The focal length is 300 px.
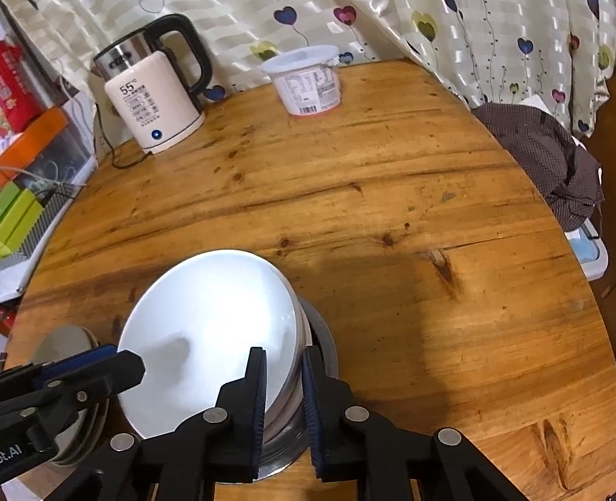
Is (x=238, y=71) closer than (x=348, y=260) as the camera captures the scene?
No

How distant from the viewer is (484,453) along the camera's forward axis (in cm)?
12.8

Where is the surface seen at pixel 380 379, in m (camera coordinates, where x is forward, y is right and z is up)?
(0.177, 0.048, -0.081)

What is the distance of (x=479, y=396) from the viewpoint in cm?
15.1

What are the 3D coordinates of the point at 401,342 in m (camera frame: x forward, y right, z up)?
(0.189, 0.064, -0.060)

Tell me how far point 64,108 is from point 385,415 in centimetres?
99.4

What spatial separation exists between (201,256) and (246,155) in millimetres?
266

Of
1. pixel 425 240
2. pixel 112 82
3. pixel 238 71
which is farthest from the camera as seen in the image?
pixel 238 71

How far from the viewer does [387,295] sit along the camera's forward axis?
0.213 m

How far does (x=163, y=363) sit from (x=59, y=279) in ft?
1.197

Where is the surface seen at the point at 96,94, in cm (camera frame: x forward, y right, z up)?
(49.8, -47.0, 37.7)

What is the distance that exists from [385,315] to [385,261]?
47 millimetres

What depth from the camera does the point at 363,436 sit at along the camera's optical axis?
67mm

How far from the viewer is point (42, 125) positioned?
50.4cm

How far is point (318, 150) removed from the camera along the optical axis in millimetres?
355

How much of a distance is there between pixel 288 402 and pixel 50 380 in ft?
0.364

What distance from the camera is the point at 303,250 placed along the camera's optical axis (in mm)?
260

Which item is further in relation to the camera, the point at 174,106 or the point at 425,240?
the point at 174,106

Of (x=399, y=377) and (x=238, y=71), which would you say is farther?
(x=238, y=71)

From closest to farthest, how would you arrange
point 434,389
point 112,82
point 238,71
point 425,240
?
point 434,389 < point 425,240 < point 112,82 < point 238,71

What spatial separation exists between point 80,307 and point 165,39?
485mm

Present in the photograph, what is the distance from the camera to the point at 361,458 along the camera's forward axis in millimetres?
63

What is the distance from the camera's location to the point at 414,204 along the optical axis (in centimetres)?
26.2
